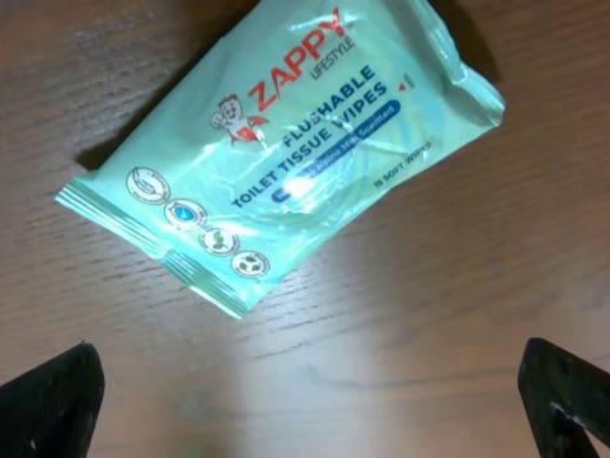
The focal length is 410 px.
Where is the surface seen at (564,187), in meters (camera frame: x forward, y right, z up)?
(0.174, 0.110, 0.018)

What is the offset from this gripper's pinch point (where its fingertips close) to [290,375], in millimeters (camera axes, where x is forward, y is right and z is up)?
(141, -8, -49)

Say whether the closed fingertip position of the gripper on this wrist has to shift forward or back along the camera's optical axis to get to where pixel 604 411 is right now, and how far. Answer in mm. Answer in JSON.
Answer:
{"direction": "back", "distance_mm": 27}

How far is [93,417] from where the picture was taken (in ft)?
0.304

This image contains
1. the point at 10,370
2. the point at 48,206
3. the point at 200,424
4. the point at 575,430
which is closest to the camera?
the point at 575,430

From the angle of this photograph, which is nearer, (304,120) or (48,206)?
(304,120)

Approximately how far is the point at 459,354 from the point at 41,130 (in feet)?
0.755

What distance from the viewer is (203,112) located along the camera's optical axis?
0.404ft

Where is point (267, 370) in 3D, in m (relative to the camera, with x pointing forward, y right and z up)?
(0.230, -0.021, -0.079)

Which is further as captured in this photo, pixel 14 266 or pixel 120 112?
pixel 14 266

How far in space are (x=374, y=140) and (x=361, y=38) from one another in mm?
29

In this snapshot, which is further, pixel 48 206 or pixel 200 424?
pixel 200 424

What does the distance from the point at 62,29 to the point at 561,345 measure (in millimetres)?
284

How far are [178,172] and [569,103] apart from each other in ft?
0.467

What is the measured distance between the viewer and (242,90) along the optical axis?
118 millimetres

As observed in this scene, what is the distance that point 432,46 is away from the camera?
0.118m

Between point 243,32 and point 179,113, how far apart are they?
31mm

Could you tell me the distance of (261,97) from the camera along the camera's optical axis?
11.9cm

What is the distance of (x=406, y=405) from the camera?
0.266 meters

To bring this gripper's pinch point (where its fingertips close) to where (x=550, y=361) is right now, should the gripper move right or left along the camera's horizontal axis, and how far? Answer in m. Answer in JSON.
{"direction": "right", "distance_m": 0.051}

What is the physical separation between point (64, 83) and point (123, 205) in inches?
1.68

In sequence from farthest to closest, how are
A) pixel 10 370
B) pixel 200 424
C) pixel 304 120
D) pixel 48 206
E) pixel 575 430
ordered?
pixel 200 424
pixel 10 370
pixel 48 206
pixel 304 120
pixel 575 430

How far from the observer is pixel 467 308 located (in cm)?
21.4

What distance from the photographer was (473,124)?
0.133m

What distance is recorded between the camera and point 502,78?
0.469ft

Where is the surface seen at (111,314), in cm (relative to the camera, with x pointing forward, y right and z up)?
(19.4, -9.1, -4.0)

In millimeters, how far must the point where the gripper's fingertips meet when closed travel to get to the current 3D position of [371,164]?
69
